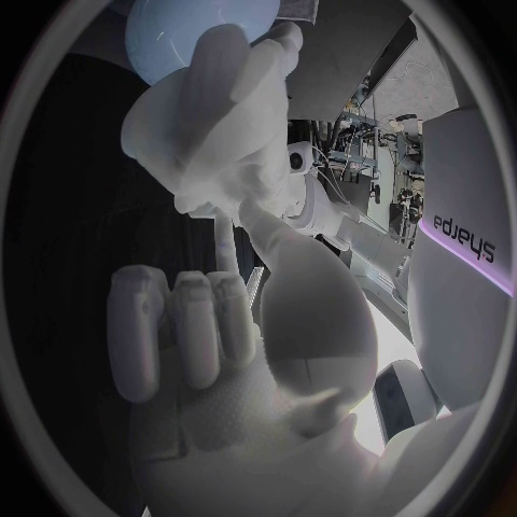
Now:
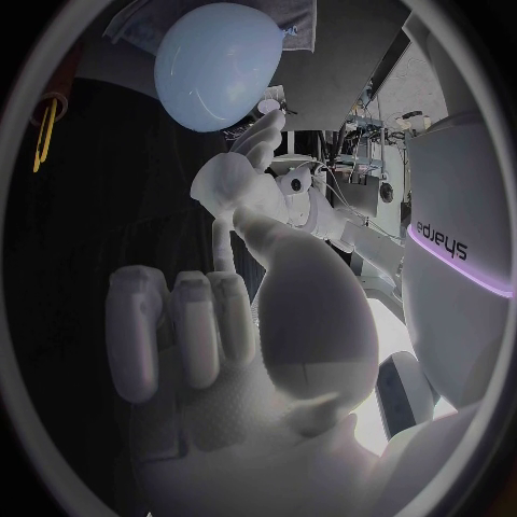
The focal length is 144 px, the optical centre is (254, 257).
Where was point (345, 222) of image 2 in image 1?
[342, 216]
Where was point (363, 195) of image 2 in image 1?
[355, 193]
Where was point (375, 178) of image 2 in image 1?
[367, 177]
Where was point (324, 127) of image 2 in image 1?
[320, 116]
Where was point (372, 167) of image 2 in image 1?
[364, 166]
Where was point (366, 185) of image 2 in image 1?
[358, 184]
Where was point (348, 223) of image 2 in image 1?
[345, 218]
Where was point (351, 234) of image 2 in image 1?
[348, 230]
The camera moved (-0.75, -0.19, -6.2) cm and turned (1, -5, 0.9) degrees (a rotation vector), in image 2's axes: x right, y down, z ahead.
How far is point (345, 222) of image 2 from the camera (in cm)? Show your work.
In image 1: (342, 216)
Lens distortion: too large to triangulate
Estimated depth ~ 42.4 cm
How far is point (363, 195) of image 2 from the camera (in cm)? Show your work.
In image 1: (355, 193)
Lens distortion: too large to triangulate
Estimated depth ~ 121.6 cm
